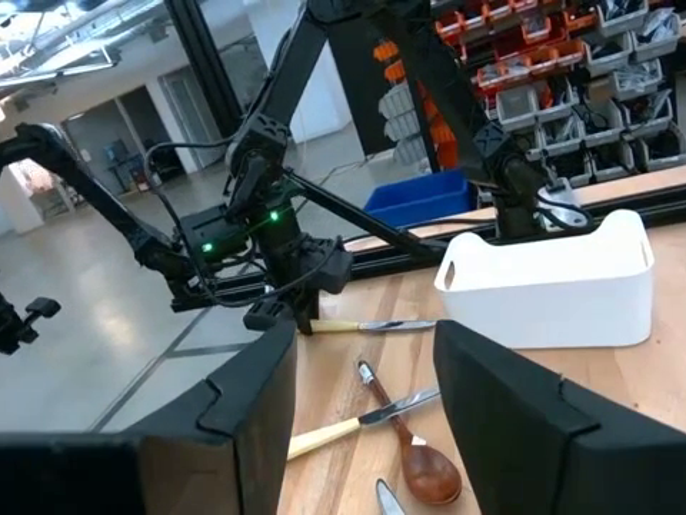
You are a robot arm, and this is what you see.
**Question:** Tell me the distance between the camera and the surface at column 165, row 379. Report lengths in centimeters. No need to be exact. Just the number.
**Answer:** 235

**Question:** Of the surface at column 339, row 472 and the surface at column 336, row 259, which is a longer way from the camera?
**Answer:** surface at column 336, row 259

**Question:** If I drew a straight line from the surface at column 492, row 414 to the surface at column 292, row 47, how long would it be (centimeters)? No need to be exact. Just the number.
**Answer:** 50

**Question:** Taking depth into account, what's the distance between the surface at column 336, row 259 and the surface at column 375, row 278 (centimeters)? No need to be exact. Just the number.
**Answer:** 18

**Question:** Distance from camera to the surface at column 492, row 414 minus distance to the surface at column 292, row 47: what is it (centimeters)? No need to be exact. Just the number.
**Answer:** -42

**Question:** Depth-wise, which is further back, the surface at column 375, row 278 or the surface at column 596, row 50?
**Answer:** surface at column 596, row 50

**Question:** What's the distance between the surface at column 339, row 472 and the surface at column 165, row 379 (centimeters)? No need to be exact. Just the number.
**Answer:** 219

